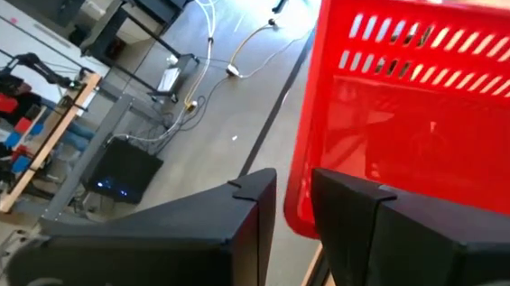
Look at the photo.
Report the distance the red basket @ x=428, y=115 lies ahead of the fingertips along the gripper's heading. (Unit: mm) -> 122 millimeters.
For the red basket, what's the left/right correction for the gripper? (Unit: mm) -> Right by 116 millimeters.
